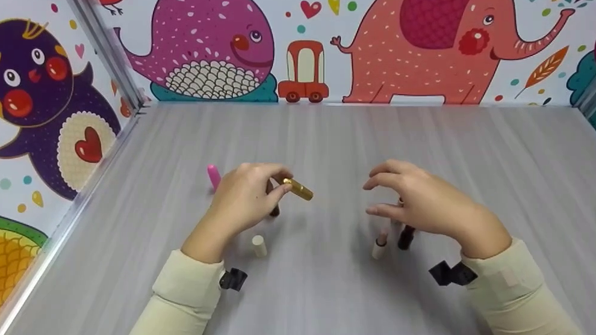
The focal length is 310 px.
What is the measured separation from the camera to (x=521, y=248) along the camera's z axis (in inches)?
13.48

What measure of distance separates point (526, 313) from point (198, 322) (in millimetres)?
387

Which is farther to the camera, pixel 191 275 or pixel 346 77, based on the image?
pixel 346 77

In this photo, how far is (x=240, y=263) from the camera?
541mm

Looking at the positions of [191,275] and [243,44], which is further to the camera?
[243,44]

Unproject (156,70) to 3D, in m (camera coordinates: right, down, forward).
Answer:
(-0.371, -0.252, 0.844)

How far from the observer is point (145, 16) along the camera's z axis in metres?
0.743

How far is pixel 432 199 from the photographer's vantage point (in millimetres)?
382

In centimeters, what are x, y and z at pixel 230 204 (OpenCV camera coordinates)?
(-8.9, 4.9, 42.0)

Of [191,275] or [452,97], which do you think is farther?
[452,97]

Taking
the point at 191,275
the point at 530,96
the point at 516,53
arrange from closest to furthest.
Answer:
the point at 191,275 < the point at 516,53 < the point at 530,96

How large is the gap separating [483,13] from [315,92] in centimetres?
41.8

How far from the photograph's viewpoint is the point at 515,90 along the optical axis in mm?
790

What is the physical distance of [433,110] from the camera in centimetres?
78.9

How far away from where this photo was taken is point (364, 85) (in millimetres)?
822

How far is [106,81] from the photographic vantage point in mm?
815

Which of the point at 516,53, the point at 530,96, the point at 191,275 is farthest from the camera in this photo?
the point at 530,96

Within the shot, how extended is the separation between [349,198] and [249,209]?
0.851 feet

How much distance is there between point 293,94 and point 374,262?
512 millimetres

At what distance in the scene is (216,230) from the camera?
1.332 ft

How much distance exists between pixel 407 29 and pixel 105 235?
0.754m

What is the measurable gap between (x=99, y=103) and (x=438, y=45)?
2.722 ft

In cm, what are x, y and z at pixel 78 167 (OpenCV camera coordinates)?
(-49.4, 0.0, 73.2)
